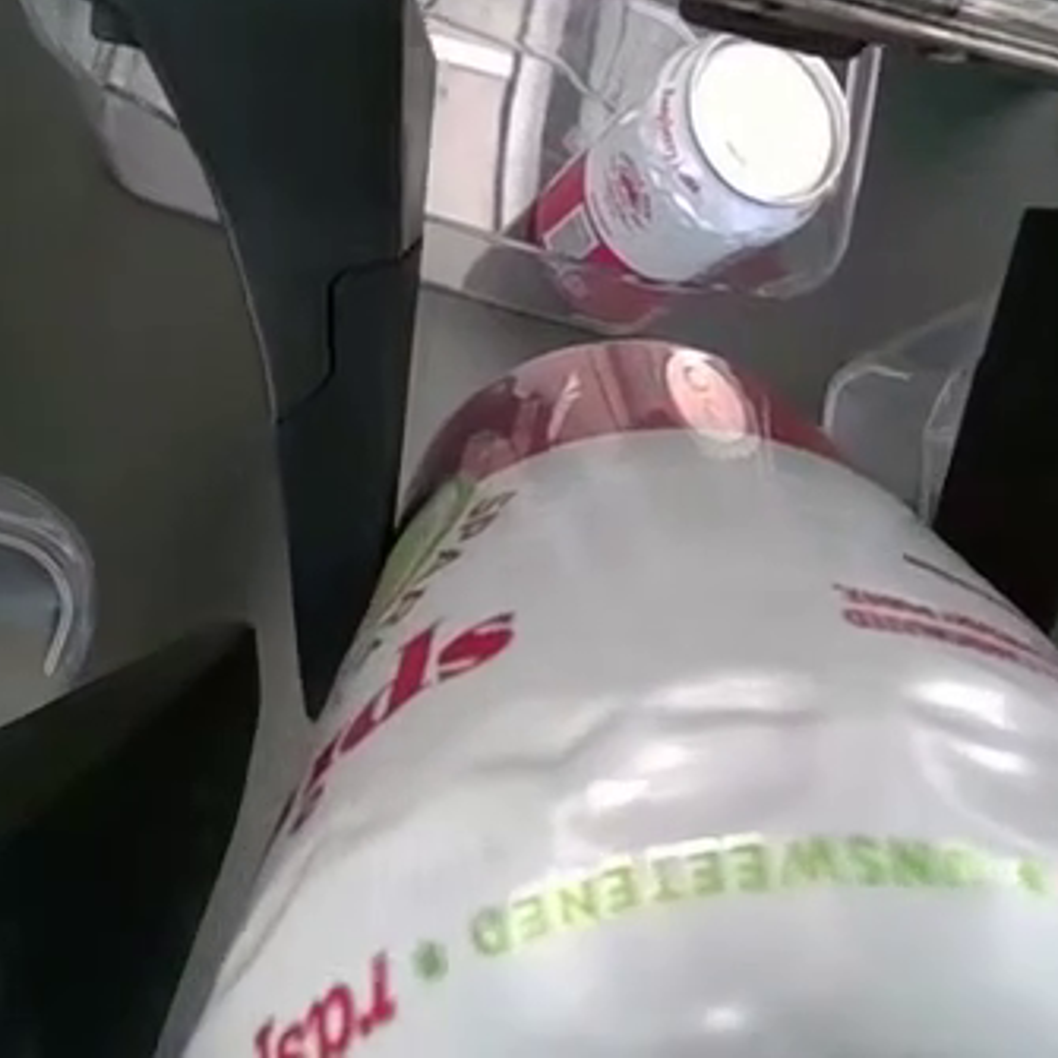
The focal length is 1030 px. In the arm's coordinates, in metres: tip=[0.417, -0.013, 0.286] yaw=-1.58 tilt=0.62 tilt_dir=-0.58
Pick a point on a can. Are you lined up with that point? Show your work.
Can: pixel (705, 172)
Going straight down, the gripper lands at: (266, 654)
Gap right in the picture: about 0.106 m
Gap up in the picture: about 0.142 m
Picture right, in the arm's axes = (cos(yaw), sin(yaw)) = (cos(-1.58), sin(-1.58)) = (-0.009, -1.000)
Picture up, in the arm's axes = (-sin(yaw), cos(yaw)) = (1.000, -0.009)
Move = gap right * picture right + gap up * picture up = 0.106 * (-0.009, -1.000) + 0.142 * (1.000, -0.009) = (0.141, -0.107) m
Target = tip + move = (0.417, -0.013) + (0.141, -0.107) = (0.558, -0.120) m
Distance to move = sqrt(0.141^2 + (-0.107)^2) = 0.177 m
Lined up (within 0.02 m)? 0.177 >= 0.02, so no
